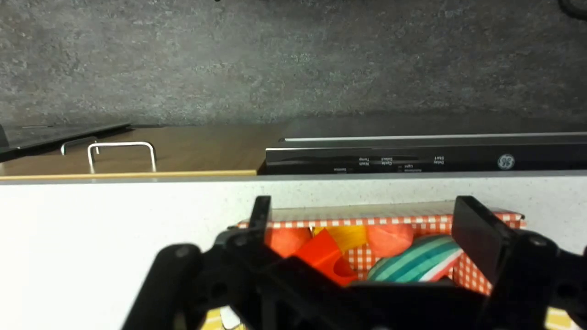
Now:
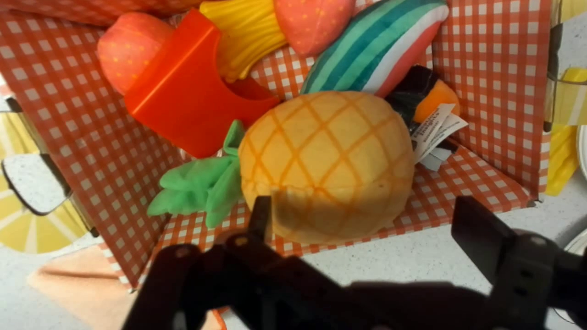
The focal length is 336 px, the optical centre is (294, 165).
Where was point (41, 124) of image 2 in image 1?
hidden
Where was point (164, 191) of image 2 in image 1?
hidden
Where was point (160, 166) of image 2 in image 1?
hidden
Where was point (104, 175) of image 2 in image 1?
hidden
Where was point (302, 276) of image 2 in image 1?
on the gripper
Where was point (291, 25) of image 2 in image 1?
[375, 245]
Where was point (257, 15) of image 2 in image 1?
[355, 231]
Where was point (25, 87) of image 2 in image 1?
hidden
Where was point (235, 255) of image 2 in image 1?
on the gripper
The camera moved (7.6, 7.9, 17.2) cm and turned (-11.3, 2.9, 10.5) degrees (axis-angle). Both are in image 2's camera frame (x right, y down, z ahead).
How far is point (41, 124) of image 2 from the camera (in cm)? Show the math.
Match in image 1: hidden, so can't triangulate
Estimated depth ≈ 16.5 cm
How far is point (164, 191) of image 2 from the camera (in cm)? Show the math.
Match in image 1: hidden, so can't triangulate
Estimated depth ≈ 21.4 cm
